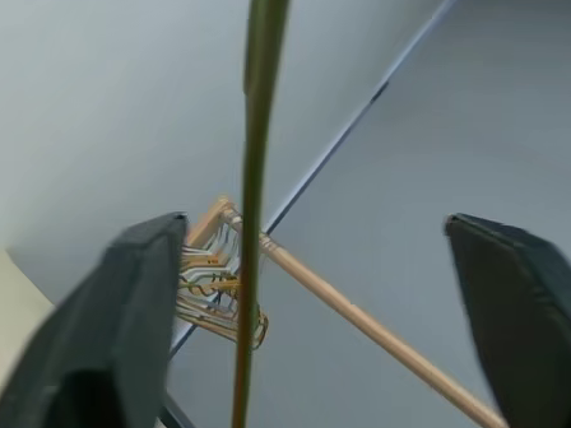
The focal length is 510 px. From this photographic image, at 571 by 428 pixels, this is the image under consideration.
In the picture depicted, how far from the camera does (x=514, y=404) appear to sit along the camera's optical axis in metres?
0.083

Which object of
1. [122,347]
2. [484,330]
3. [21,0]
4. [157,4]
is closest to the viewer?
[122,347]

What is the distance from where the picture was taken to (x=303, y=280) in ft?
2.492

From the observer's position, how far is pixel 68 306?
7.3cm

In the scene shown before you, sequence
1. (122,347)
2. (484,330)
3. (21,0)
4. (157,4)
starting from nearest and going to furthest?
1. (122,347)
2. (484,330)
3. (21,0)
4. (157,4)

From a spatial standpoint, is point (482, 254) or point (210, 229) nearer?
point (482, 254)

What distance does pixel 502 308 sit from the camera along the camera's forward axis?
0.084 m

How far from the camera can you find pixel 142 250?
0.081m

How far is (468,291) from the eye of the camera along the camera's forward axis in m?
0.097

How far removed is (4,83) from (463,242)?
685 mm

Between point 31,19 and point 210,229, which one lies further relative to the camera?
point 210,229

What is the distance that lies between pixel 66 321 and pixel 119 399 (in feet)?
0.044

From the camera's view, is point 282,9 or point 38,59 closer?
point 282,9

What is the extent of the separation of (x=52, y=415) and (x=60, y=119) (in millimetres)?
757

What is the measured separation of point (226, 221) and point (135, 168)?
0.237m

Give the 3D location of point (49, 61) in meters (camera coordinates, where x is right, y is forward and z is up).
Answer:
(-0.322, 0.665, 0.207)

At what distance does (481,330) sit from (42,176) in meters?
0.798

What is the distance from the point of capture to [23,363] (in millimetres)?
69

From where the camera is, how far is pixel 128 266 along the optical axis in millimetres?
78

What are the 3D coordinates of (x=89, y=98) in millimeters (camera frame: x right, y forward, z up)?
(-301, 758, 177)

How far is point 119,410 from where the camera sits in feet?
0.224

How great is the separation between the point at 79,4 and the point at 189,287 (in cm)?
42.6

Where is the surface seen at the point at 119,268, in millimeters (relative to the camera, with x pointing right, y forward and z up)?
(-26, 78, -9)
